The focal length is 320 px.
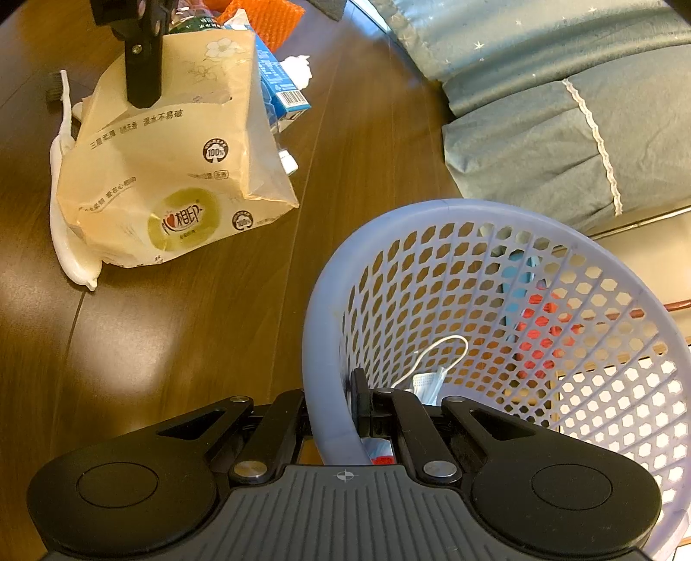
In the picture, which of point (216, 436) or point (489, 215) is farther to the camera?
point (489, 215)

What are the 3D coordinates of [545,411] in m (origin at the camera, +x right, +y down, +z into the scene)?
(0.173, 0.094, 0.227)

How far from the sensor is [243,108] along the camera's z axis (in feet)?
0.390

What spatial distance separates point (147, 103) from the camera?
0.334ft

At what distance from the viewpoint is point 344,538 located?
0.132 ft

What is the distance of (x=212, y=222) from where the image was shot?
0.160 metres

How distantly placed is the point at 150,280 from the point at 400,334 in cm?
17.3

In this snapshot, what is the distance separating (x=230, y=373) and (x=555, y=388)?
0.252 meters

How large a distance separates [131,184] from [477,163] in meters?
0.712

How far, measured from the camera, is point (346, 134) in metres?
0.388

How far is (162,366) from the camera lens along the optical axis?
0.581 ft

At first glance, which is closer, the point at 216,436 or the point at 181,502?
the point at 181,502

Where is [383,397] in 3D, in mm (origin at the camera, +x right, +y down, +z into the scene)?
(13, 29, 95)

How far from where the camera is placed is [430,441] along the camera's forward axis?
0.217 ft

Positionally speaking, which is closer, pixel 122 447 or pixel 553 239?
pixel 122 447

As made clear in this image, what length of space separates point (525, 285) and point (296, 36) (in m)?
0.466

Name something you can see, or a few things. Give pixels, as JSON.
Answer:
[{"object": "lilac mesh basket", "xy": [328, 345]}]

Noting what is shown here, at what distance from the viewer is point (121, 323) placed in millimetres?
163
